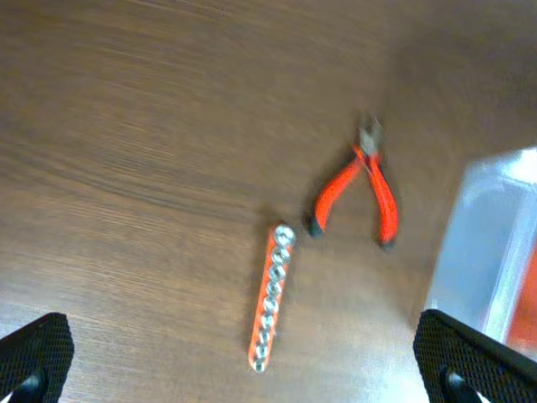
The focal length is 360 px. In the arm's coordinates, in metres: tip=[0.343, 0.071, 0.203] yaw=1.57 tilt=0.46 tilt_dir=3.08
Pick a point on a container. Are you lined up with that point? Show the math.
Container: pixel (531, 189)
Where the gripper would land: (237, 242)
Error right in the picture ~ 0.179 m
Error up in the picture ~ 0.043 m
Picture right, in the arm's axes = (cos(yaw), sin(yaw)) = (cos(1.57), sin(1.57)) = (0.001, 1.000)
Picture up, in the arm's axes = (-sin(yaw), cos(yaw)) = (-1.000, 0.001)
Move = error right * picture right + error up * picture up = 0.179 * (0.001, 1.000) + 0.043 * (-1.000, 0.001) = (-0.043, 0.179) m
New position = tip + move = (0.343, 0.071) + (-0.043, 0.179) = (0.300, 0.250) m
Length of the move = sqrt((-0.043)**2 + 0.179**2) = 0.184 m
Lined up (within 0.02 m)? 0.184 >= 0.02, so no
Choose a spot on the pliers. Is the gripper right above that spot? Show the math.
Pliers: pixel (365, 158)
Where the gripper would land: (237, 242)
Error right in the picture ~ 0.107 m
Error up in the picture ~ 0.072 m
Picture right, in the arm's axes = (cos(yaw), sin(yaw)) = (cos(1.57), sin(1.57)) = (0.001, 1.000)
Picture up, in the arm's axes = (-sin(yaw), cos(yaw)) = (-1.000, 0.001)
Move = error right * picture right + error up * picture up = 0.107 * (0.001, 1.000) + 0.072 * (-1.000, 0.001) = (-0.072, 0.107) m
New position = tip + move = (0.343, 0.071) + (-0.072, 0.107) = (0.271, 0.178) m
Length of the move = sqrt((-0.072)**2 + 0.107**2) = 0.129 m
Lined up (within 0.02 m)? 0.129 >= 0.02, so no
